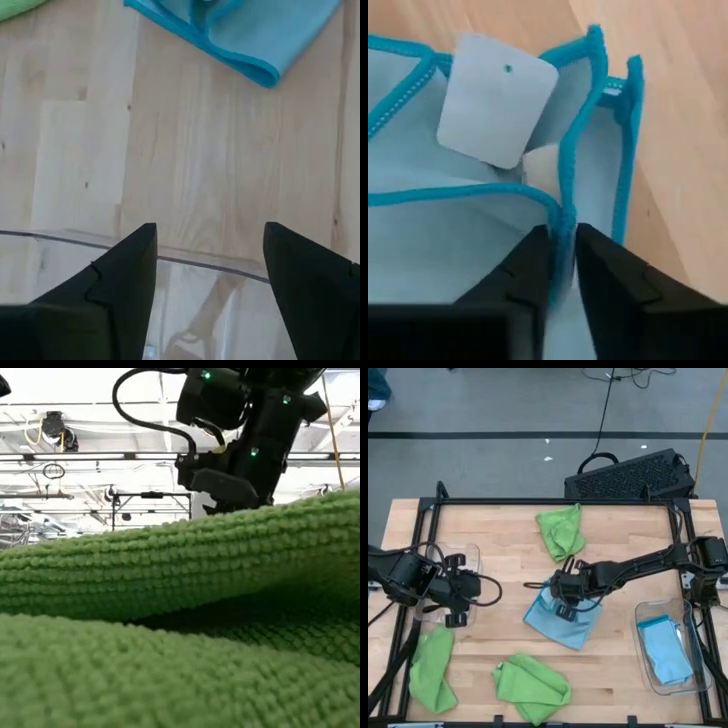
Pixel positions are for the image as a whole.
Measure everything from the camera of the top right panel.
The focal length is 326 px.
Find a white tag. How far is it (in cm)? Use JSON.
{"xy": [496, 98], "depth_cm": 11.9}
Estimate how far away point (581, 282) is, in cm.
9.6
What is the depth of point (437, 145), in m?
0.14
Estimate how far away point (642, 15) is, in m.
0.15
